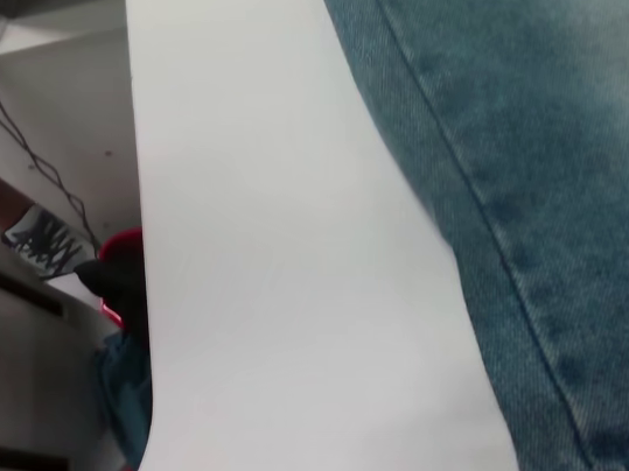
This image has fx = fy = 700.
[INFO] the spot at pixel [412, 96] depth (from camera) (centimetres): 26
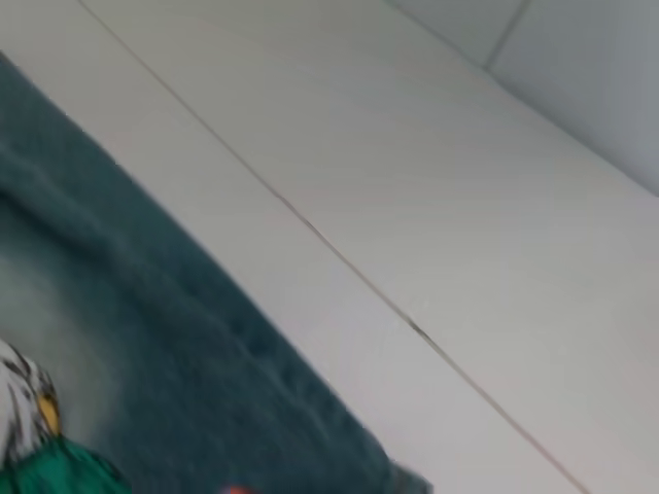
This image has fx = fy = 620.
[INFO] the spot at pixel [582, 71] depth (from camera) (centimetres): 82
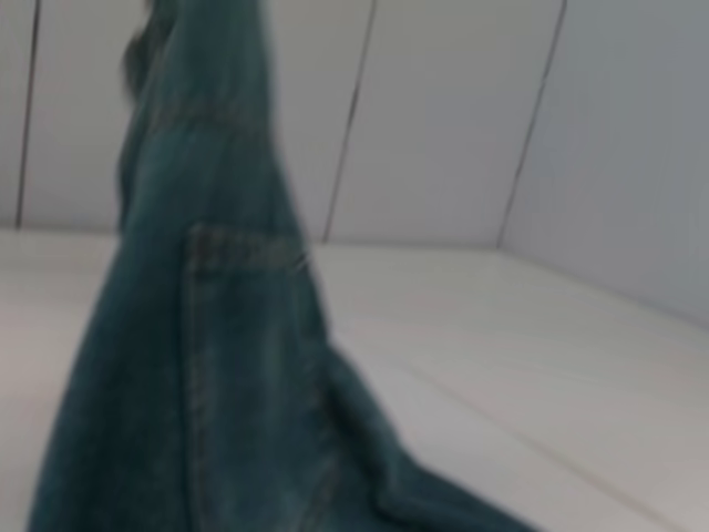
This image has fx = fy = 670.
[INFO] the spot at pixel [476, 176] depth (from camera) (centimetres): 99
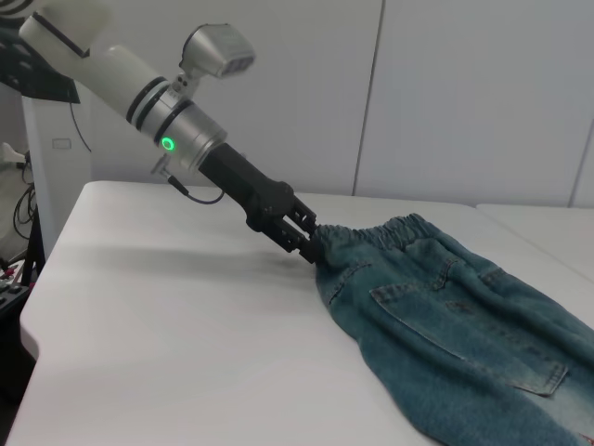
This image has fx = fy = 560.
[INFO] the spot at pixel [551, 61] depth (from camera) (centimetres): 87
